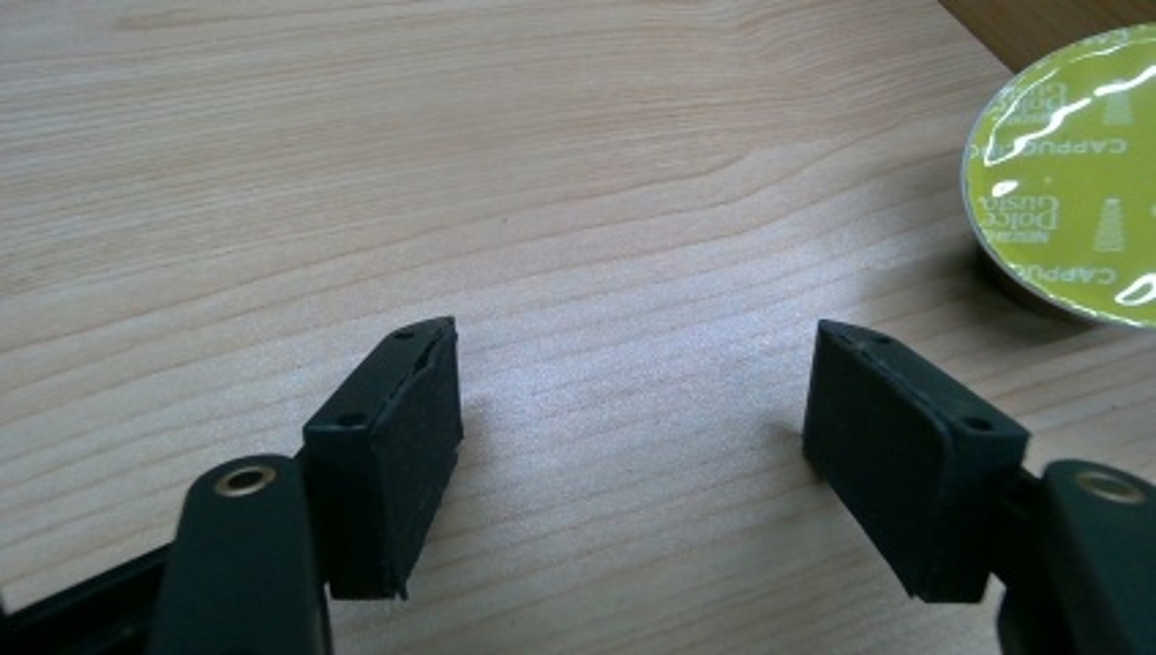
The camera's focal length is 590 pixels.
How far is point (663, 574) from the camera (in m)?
0.10
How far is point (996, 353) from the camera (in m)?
0.12
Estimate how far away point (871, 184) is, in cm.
13.9
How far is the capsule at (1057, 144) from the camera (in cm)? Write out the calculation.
True size ~ 4.6 cm
Endpoints: (1057, 50), (1057, 307)
Size in pixels = 307 - 50 = 257 px
Depth = focal length * true size / size in pixels = 590 * 4.6 / 257 = 10.6 cm
